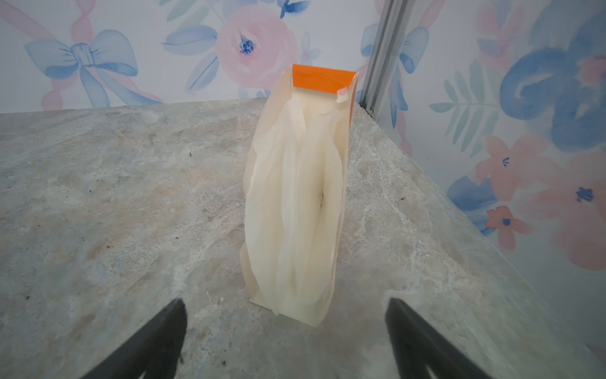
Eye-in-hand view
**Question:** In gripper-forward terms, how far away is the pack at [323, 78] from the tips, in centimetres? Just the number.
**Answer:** 11.4

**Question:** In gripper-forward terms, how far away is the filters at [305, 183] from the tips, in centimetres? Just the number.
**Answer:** 4.8

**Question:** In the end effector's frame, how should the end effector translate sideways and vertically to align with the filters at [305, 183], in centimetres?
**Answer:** right: 1.2, then up: 3.6

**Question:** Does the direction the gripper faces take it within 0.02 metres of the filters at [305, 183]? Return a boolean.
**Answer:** False

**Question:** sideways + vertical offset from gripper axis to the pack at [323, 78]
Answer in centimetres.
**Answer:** right: 2.9, then up: 8.5

